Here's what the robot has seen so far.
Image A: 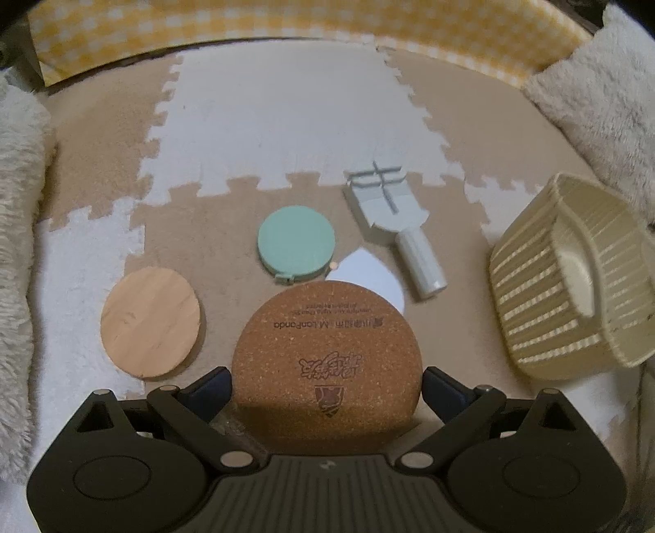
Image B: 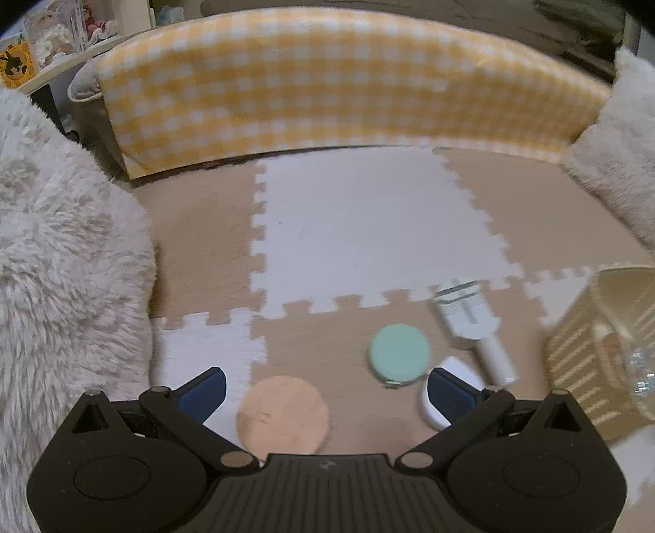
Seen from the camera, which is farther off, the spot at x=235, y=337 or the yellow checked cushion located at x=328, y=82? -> It's the yellow checked cushion located at x=328, y=82.
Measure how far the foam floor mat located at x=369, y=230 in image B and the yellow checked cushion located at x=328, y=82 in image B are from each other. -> Roughly 8.8 inches in a straight line.
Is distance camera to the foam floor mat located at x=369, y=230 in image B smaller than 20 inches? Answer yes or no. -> yes
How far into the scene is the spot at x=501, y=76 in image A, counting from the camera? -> Looks like 15.5 inches.
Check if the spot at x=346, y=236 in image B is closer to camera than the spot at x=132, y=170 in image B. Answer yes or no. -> yes
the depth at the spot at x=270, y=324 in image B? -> It's roughly 10.6 inches from the lens.
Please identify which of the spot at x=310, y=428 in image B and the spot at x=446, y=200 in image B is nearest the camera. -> The spot at x=310, y=428 in image B sits closer.
